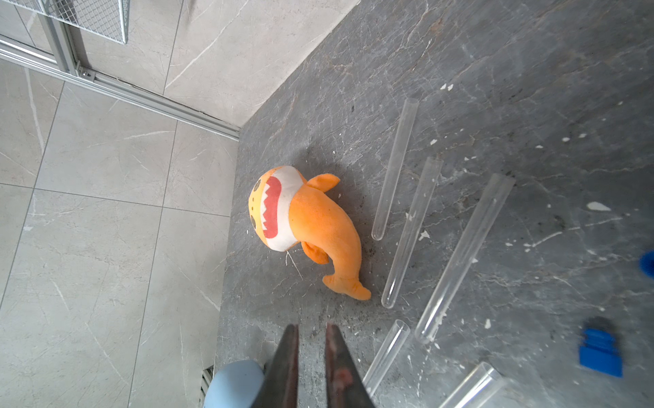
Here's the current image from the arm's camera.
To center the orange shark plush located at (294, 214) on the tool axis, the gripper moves 0.03 meters to the left and 0.05 meters down.
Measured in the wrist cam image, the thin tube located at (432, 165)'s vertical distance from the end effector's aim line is 0.02 meters up.
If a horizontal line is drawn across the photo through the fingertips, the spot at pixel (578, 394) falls below it.
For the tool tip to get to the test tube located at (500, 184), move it 0.14 meters to the right, 0.02 meters up and 0.11 meters forward.
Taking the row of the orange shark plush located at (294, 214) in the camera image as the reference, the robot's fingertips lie below it.
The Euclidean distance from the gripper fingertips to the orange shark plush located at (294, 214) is 0.20 meters.
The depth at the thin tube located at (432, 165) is 0.23 meters.
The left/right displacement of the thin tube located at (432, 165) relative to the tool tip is 0.12 meters to the right.
